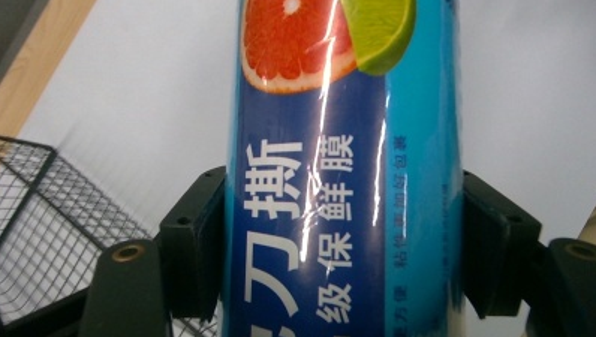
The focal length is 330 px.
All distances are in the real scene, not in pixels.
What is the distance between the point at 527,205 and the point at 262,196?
0.774 ft

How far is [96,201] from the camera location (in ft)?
1.039

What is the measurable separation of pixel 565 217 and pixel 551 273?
21.0 cm

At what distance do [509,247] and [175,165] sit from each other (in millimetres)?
284

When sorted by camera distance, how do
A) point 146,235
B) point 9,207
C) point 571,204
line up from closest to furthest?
1. point 571,204
2. point 146,235
3. point 9,207

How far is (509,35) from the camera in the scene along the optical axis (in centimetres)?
24.2

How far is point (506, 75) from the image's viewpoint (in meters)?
0.239

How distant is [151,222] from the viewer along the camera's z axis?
0.982ft

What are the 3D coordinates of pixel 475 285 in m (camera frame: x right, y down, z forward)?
(0.041, 0.027, 0.074)

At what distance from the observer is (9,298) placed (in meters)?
0.328

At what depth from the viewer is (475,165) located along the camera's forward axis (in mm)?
237

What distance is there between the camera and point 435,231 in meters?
0.056

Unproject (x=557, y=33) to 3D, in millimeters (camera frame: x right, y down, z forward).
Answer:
(189, -98, 233)

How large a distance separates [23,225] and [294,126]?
404mm

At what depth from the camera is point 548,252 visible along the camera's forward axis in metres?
0.060

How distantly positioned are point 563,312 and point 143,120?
0.336m

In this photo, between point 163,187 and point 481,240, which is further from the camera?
point 163,187

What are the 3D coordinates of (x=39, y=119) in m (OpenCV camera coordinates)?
(-0.281, -0.054, 0.351)

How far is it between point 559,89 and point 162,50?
0.340 metres

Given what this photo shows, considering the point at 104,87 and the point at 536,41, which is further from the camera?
the point at 104,87

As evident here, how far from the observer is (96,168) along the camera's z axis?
323 millimetres

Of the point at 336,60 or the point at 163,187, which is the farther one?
the point at 163,187

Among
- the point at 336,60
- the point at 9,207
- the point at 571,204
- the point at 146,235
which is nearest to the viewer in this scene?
the point at 336,60
